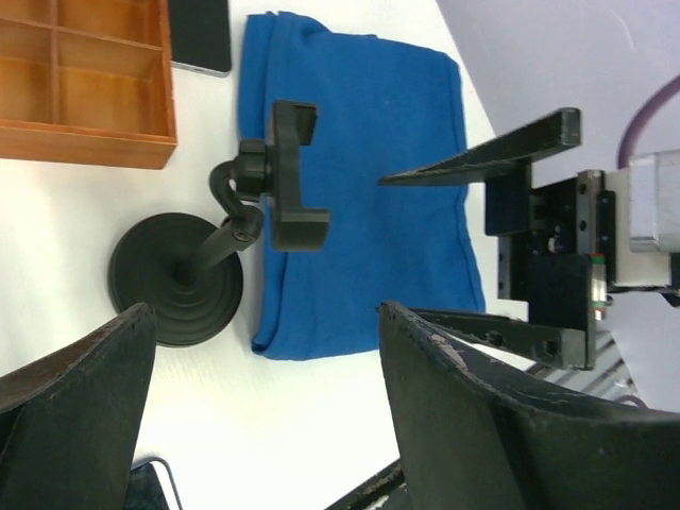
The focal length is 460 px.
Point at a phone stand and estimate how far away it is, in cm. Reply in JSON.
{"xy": [175, 270], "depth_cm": 36.8}
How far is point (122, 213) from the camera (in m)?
0.380
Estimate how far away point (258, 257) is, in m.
0.427
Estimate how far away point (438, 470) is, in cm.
9.6
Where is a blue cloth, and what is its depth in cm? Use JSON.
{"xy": [381, 85], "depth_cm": 49.4}
